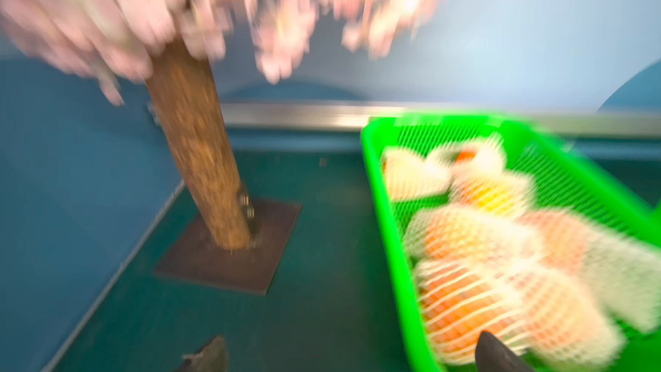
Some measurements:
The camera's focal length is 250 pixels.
Could you work out how far sideways the hand must move to line up with the netted orange located at (462, 301)?
A: 3.6 inches left
B: 3.6 inches right
B
How far must the jaws travel forward to reach the level of the netted orange located at (462, 301)?
A: 3.3 inches
B: 4.9 inches
A
